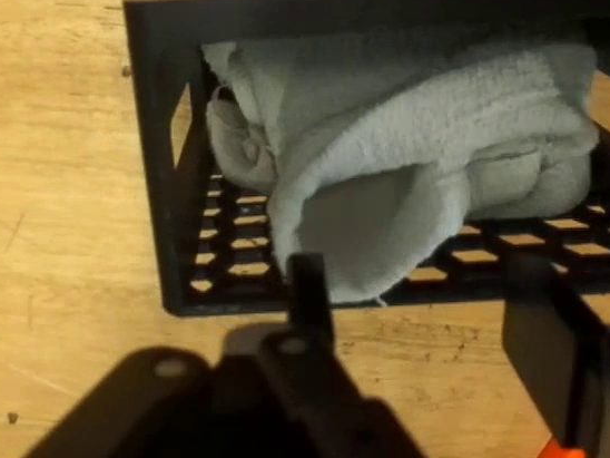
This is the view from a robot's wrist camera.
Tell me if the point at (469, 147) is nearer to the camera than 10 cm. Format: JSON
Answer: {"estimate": false}
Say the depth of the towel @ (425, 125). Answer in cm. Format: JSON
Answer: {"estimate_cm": 20.6}
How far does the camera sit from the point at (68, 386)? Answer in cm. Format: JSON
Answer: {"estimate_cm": 36.5}
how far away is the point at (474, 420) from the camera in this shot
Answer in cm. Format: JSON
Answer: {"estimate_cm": 38.0}
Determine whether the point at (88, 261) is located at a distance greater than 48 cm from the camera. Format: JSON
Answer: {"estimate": false}
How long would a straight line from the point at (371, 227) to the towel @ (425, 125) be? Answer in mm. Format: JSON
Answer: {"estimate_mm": 30}
